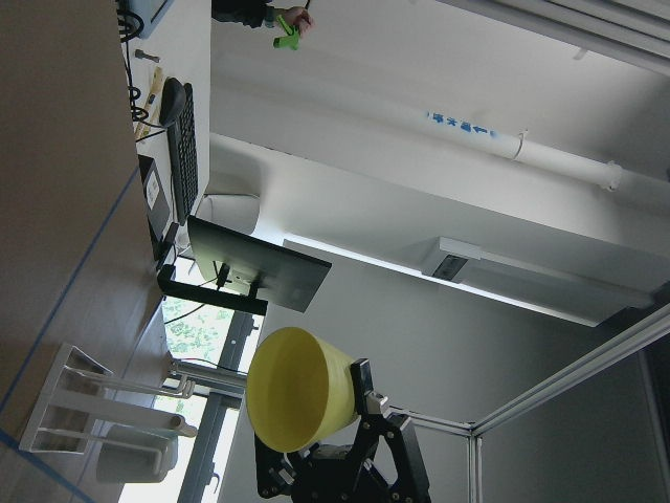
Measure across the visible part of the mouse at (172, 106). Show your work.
Physical size ~ 10.0 cm
Edge pixels: (170, 125), (176, 79)
Size in pixels = sqrt((176 - 170)**2 + (125 - 79)**2) = 46 px
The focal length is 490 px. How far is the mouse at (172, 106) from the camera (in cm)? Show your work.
Distance from the camera = focal length * physical size / size in pixels = 490 * 10.0 / 46 = 106.5 cm
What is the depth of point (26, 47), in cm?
40.7
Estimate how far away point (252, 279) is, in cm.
122.2
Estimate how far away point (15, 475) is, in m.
0.587
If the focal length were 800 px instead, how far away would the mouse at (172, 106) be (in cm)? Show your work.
Distance from the camera = focal length * physical size / size in pixels = 800 * 10.0 / 46 = 173.9 cm
